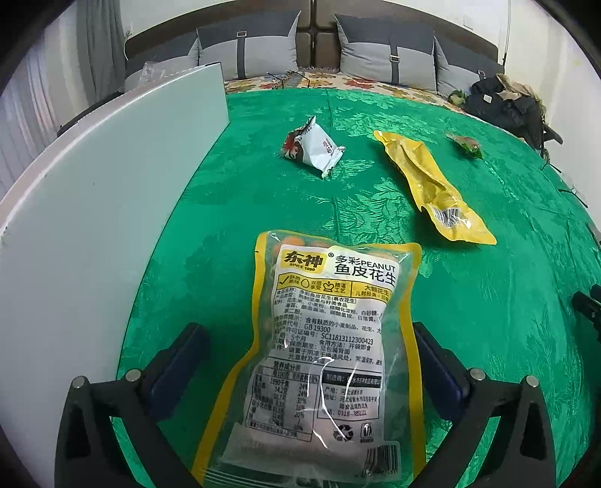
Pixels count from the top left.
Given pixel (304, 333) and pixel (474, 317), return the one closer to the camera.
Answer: pixel (304, 333)
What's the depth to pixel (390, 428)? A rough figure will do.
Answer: 60 mm
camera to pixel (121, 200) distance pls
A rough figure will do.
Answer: 103 mm
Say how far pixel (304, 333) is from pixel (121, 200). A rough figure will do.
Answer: 127 mm
